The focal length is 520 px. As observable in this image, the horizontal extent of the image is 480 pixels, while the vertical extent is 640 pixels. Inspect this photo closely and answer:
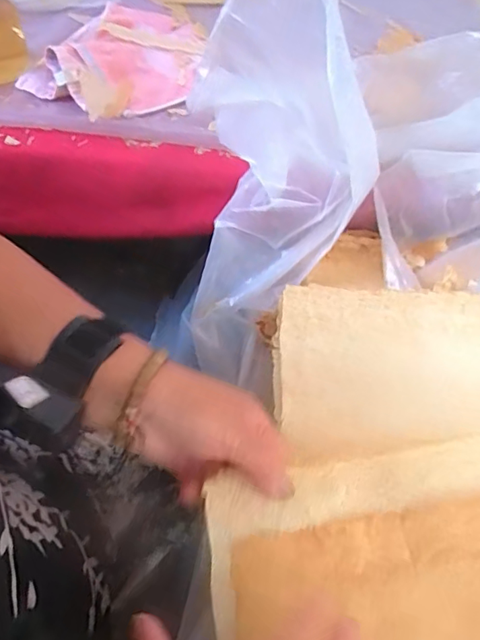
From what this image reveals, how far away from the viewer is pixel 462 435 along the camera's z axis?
0.432 meters

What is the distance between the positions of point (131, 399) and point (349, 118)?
0.352 m

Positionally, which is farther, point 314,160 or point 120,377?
point 314,160

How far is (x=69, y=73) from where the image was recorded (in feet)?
2.070

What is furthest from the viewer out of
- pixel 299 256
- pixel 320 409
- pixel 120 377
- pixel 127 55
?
pixel 127 55

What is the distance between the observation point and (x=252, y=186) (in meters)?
0.524

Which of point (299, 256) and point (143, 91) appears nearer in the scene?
point (299, 256)

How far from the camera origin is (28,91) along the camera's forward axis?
64.3 cm

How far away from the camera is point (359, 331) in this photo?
520 mm

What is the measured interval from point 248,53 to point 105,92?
0.215 meters

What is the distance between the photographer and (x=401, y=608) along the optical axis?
0.366 metres

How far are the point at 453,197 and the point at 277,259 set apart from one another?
202 millimetres

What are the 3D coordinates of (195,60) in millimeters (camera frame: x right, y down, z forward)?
(-61, -354, 700)

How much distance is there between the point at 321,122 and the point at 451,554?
0.398m

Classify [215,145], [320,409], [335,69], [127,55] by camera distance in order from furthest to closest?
[127,55] > [215,145] > [335,69] > [320,409]

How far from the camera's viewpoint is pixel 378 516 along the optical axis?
39.4 centimetres

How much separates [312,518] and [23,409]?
21.2cm

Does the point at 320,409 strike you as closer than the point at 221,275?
Yes

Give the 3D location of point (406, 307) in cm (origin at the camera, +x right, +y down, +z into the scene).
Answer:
(16.7, -1.3, 53.4)

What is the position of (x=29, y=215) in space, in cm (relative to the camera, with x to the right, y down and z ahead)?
(-25.2, -12.5, 61.2)

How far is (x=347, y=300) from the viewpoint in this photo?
54.4cm

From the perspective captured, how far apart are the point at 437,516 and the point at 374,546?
0.181 feet

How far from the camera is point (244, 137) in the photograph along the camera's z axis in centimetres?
54.8
